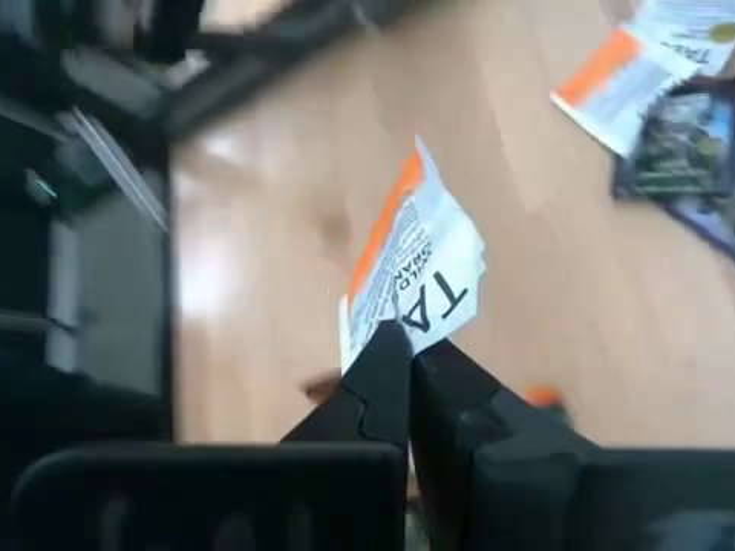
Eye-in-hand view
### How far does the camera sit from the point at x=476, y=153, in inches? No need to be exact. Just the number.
15

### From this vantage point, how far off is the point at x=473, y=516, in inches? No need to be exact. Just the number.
2

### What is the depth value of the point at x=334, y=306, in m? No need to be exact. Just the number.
0.42

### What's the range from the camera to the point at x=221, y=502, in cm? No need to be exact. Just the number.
3

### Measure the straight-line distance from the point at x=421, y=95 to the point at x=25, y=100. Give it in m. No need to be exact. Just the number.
0.40

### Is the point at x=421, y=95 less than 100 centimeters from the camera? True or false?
true

